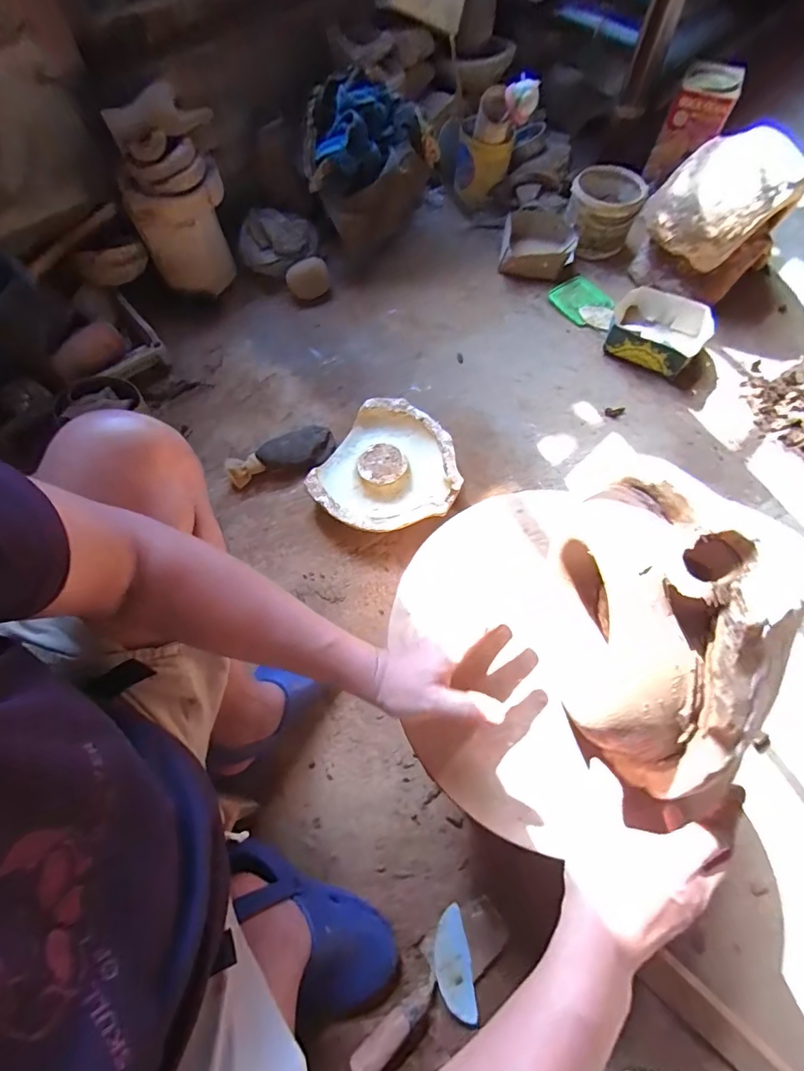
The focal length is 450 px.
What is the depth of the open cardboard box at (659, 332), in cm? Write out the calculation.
Edges: (613, 311), (704, 347)
Real span ≈ 23.7 cm
Span in the image = √((704 - 613)² + (347 - 311)²) = 98 px
Distance = focal length · real span / span in the image = 450 · 23.7 / 98 = 108.8 cm
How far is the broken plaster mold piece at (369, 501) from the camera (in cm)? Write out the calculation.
Edges: (429, 415), (343, 524)
Real span ≈ 28.3 cm
Span in the image = √((429 - 343)² + (524 - 415)²) = 139 px
Distance = focal length · real span / span in the image = 450 · 28.3 / 139 = 91.6 cm
